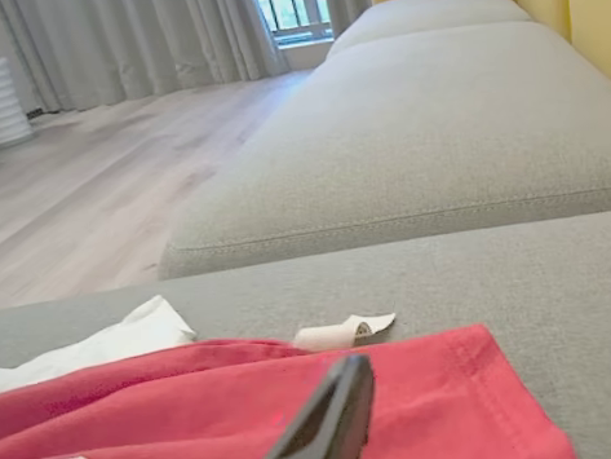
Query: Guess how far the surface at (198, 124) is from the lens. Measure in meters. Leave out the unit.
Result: 2.996
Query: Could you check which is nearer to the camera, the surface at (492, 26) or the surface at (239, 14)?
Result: surface at (492, 26)
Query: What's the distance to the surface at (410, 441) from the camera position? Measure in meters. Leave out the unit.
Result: 0.211
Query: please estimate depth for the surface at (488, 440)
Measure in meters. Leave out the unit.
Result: 0.199
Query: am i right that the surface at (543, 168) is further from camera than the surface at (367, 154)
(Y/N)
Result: N.
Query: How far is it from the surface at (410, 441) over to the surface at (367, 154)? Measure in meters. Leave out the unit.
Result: 0.509
